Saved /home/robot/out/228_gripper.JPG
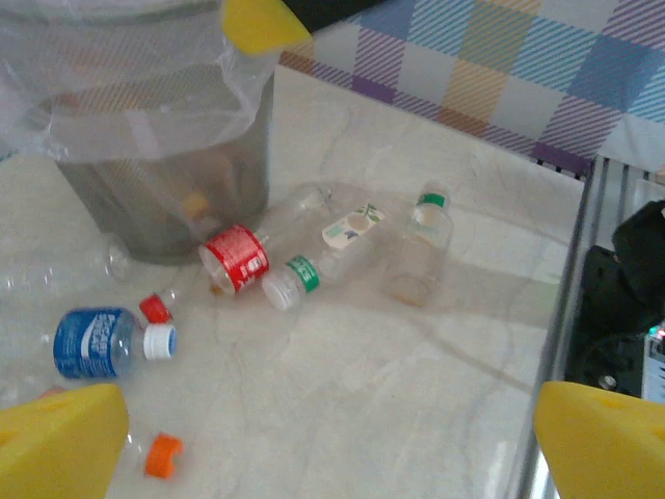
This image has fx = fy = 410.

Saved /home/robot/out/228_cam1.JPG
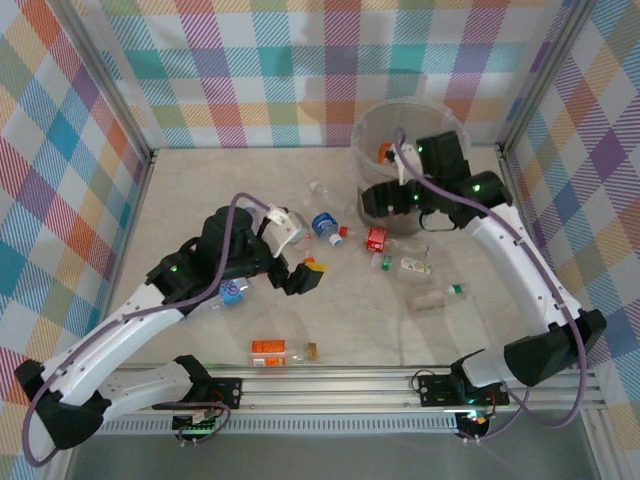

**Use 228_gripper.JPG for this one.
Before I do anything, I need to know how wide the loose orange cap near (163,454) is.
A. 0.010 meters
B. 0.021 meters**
B

